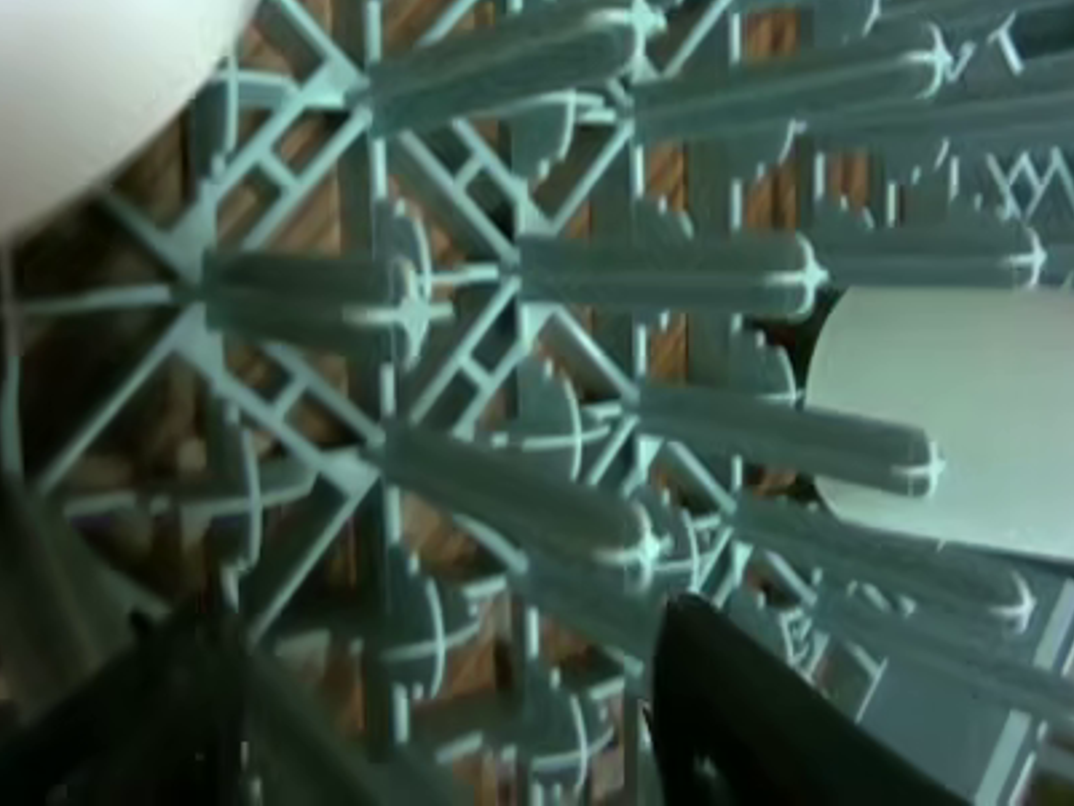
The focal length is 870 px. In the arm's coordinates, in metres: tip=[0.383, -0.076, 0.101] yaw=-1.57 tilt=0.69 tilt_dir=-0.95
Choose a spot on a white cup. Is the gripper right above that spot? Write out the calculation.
White cup: at (1056, 429)
Where the gripper would land: (199, 483)
Error right in the image ≈ 0.163 m
Error up in the image ≈ 0.008 m
Image right, in the arm's axes = (cos(yaw), sin(yaw)) = (cos(-1.57), sin(-1.57)) = (0.001, -1.000)
Image up, in the arm's axes = (-sin(yaw), cos(yaw)) = (1.000, 0.001)
Move = error right × image right + error up × image up = 0.163 × (0.001, -1.000) + 0.008 × (1.000, 0.001) = (0.008, -0.163) m
New position = tip + move = (0.383, -0.076) + (0.008, -0.163) = (0.391, -0.239) m
Length of the move = √(0.008² + (-0.163)²) = 0.163 m
Lined up (within 0.02 m)? 0.163 ≥ 0.02, so no
